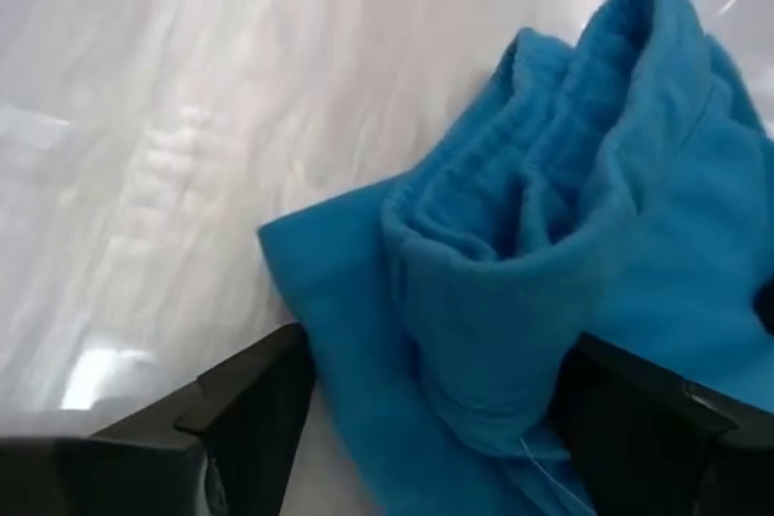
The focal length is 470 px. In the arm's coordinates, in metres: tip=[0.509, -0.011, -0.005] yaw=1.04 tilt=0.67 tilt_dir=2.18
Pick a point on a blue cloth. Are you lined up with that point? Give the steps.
Blue cloth: at (669, 232)
Spot straight below the gripper: (421, 344)
Offset right in the picture ≈ 0.060 m
Offset up in the picture ≈ 0.027 m
Picture right, in the arm's axes = (cos(yaw), sin(yaw)) = (cos(1.04), sin(1.04)) = (0.506, 0.862)
Picture up, in the arm's axes = (-sin(yaw), cos(yaw)) = (-0.862, 0.506)
Move = offset right · picture right + offset up · picture up = 0.060 · (0.506, 0.862) + 0.027 · (-0.862, 0.506) = (0.007, 0.065) m
New position = tip + move = (0.509, -0.011) + (0.007, 0.065) = (0.516, 0.054) m
Distance to move = √(0.007² + 0.065²) = 0.065 m
Lined up (within 0.02 m)? 0.065 ≥ 0.02, so no
